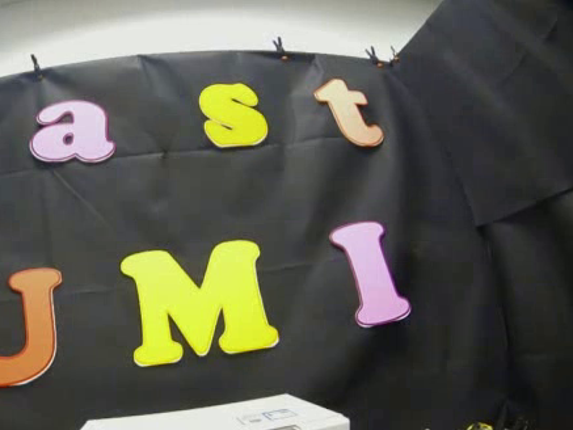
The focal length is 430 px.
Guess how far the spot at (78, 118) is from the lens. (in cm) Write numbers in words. one hundred two centimetres
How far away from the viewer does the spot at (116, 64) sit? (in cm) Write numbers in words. one hundred fifteen centimetres
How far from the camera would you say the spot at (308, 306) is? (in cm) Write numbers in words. ninety-seven centimetres
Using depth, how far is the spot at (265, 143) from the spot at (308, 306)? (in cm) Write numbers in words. forty-nine centimetres
